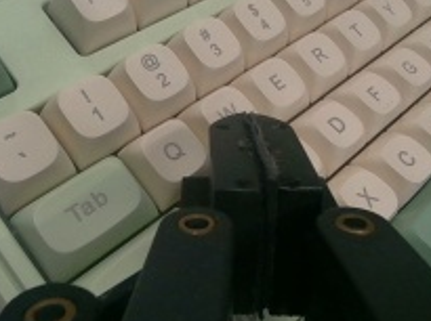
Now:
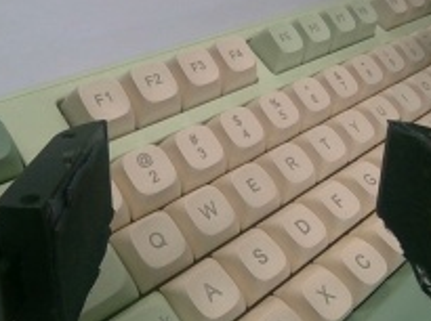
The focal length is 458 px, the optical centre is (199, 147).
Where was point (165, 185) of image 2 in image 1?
[176, 89]
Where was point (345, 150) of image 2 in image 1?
[380, 36]
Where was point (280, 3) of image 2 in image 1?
out of view
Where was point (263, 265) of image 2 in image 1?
hidden
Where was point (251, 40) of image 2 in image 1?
out of view
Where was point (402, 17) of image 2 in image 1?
out of view
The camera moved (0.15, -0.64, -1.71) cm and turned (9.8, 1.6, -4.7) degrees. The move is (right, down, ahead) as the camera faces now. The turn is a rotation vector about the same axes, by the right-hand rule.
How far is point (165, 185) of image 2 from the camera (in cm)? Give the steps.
In image 1: (176, 89)
Lens distortion: small
With the camera's turn undone = (176, 89) rotated by (-9.8, -1.6, 4.7) degrees = (165, 165)
Parallax in y = 165 - 185 = -20 px
Pixels from centre = 165 - 147 = 18 px
Depth = (focal length * move down - pixels from centre * move ahead) / parallax = (458 * (-0.64) - 18 * (-1.71)) / (-20) = (-293.12 - (-30.78)) / (-20) = -262.34 / (-20) = 13.1 cm
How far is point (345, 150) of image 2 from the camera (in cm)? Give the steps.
In image 1: (380, 36)
Lens distortion: small
With the camera's turn undone = (380, 36) rotated by (-9.8, -1.6, 4.7) degrees = (366, 131)
Parallax in x = 366 - 345 = 21 px
Pixels from centre = 366 - 199 = 167 px
Depth = (focal length * move right - pixels from centre * move ahead) / parallax = (458 * 0.15 - 167 * (-1.71)) / 21 = (68.7 - (-285.57)) / 21 = 354.27 / 21 = 16.9 cm
